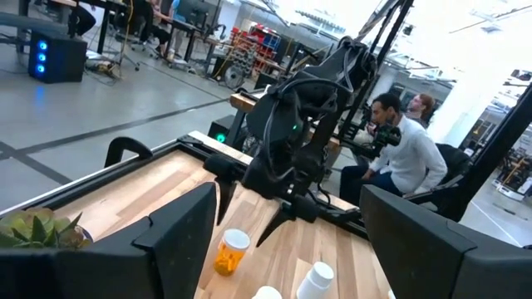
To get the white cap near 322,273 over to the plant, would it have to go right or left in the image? left
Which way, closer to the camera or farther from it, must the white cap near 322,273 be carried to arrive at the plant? closer
